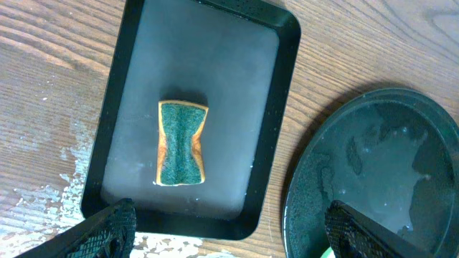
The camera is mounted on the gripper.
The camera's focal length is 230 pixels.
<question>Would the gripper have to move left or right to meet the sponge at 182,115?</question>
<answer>left</answer>
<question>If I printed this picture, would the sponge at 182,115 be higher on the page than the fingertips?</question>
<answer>yes</answer>
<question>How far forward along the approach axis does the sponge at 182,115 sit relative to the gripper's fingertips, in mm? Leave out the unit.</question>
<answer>159</answer>
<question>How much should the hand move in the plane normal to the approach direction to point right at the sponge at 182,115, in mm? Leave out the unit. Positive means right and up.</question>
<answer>[-52, -24]</answer>
